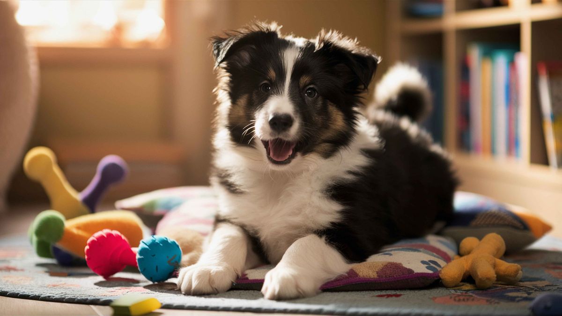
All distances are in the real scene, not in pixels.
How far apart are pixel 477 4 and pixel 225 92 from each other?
2424mm

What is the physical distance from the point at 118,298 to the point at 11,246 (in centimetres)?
122

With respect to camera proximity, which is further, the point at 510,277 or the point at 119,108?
the point at 119,108

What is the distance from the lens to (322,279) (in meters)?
1.81

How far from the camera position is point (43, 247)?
2383 millimetres

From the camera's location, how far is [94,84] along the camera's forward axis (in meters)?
4.52

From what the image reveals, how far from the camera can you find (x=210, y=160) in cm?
462

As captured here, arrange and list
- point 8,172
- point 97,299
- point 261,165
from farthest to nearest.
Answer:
1. point 8,172
2. point 261,165
3. point 97,299

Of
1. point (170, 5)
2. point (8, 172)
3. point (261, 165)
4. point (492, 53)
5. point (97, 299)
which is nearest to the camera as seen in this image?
point (97, 299)

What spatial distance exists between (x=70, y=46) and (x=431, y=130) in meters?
2.71

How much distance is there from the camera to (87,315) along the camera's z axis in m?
1.64

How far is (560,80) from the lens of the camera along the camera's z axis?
10.4 feet

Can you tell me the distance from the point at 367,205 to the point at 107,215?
101 cm

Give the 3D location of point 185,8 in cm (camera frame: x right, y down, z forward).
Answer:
(-71, -111, 449)

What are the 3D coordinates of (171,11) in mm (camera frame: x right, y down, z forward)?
(-818, -1093, 4543)

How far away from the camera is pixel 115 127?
182 inches

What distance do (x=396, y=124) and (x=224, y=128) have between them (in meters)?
0.86

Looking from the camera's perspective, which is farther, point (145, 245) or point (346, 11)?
point (346, 11)

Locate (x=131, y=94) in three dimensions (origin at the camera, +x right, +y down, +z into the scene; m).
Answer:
(-1.12, -0.48, 4.57)

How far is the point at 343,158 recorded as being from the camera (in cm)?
210

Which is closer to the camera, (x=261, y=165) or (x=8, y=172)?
(x=261, y=165)

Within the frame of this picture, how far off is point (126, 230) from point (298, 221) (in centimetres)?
73

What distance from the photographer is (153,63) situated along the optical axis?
14.9ft
